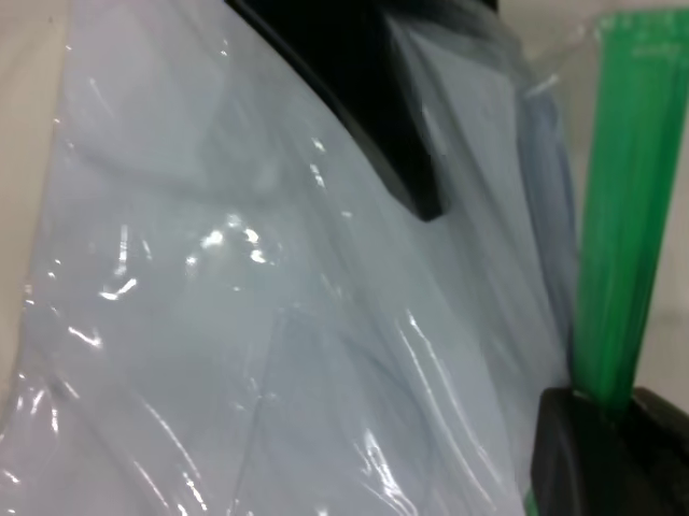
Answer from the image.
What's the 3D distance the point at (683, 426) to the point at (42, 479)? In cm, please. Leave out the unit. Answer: 23.7
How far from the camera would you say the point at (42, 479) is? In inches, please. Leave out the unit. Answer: 10.2
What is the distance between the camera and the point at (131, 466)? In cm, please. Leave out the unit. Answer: 24.8
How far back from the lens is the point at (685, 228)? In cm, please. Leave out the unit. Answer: 20.7
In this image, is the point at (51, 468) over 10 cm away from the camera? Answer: yes
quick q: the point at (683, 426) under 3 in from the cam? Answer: no
